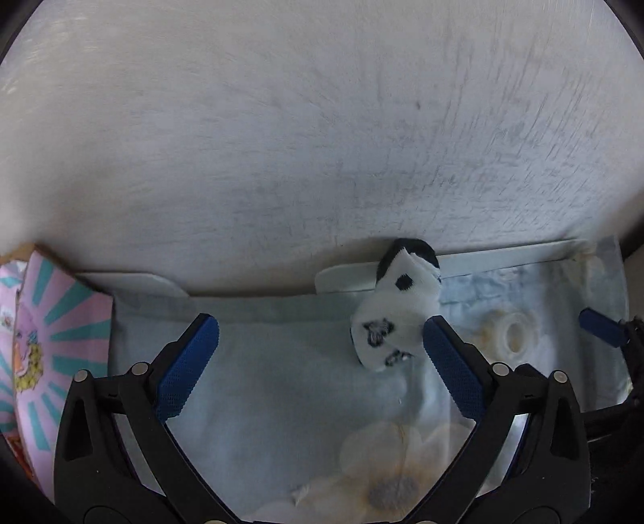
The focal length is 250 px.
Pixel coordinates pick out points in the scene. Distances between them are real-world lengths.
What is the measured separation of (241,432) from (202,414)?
38 mm

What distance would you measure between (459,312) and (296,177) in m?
0.173

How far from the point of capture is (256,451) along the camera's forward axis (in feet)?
0.482

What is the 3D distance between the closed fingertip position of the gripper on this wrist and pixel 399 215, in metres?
0.077

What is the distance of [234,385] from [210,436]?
0.054m

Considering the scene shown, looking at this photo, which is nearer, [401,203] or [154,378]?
[154,378]

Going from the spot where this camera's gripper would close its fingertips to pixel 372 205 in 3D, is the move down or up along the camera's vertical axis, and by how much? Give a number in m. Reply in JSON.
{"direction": "up", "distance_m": 0.065}

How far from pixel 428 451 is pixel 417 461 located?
0.040ft

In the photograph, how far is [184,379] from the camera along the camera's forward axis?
0.077 m

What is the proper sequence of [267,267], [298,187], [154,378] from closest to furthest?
[154,378], [298,187], [267,267]

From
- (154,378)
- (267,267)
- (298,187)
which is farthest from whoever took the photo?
(267,267)

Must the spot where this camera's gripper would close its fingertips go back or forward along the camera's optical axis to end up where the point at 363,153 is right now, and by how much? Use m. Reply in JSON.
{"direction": "back", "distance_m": 0.028}

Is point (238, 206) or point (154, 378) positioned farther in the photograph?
point (238, 206)

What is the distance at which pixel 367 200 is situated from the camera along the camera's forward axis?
128 mm

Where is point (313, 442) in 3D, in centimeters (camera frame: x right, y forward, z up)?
(-0.6, 14.9, -13.5)

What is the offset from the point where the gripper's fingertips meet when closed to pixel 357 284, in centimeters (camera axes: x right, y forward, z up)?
(2.9, 6.6, 1.6)

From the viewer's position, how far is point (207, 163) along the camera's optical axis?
0.102 metres

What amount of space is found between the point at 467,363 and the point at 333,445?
0.437 ft

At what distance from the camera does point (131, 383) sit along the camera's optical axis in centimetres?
5.7

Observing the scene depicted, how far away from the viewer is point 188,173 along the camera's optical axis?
105mm

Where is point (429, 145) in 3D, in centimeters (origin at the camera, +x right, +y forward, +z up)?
(4.9, 9.6, 5.2)

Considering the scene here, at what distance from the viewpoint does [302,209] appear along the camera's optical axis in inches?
5.25

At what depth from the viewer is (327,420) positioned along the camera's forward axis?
0.158 m

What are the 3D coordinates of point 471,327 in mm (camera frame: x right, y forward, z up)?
(130, 181, -58)

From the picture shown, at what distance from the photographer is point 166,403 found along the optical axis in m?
0.062

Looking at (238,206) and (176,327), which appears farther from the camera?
(176,327)

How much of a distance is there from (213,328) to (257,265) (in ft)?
0.259
